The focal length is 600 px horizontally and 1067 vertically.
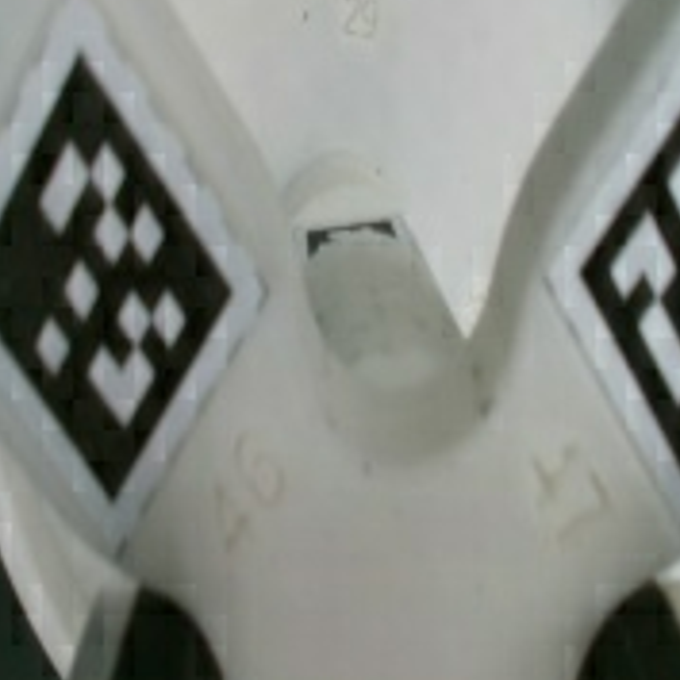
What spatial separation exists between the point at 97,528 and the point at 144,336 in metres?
0.014

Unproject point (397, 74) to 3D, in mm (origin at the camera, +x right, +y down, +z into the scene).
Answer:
(16, -42, 171)

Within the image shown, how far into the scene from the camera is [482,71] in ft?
0.566

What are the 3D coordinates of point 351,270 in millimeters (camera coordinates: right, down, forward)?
(2, -8, 117)

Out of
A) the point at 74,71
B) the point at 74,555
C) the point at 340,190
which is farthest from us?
the point at 74,555

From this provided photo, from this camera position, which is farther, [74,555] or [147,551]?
[74,555]

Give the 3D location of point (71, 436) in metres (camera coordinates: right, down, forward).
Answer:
(-0.029, 0.006, 0.066)

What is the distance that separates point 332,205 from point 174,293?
101 millimetres

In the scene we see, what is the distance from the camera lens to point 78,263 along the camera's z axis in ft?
0.203

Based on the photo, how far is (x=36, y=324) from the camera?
0.207ft

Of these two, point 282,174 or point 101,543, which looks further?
point 282,174

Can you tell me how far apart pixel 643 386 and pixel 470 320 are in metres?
0.124

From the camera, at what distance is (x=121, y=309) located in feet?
0.207

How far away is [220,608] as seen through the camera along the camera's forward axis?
0.072m

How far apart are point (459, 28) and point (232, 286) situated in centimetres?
12.5

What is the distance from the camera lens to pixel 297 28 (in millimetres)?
166

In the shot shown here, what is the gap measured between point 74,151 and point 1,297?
12mm

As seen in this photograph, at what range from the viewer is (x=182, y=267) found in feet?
0.205

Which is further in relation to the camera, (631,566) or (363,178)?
(363,178)

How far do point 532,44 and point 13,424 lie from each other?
0.149 meters

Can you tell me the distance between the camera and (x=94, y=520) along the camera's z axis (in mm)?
69

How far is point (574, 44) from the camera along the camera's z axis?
17.3cm

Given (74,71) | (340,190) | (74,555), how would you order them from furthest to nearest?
(74,555) → (340,190) → (74,71)
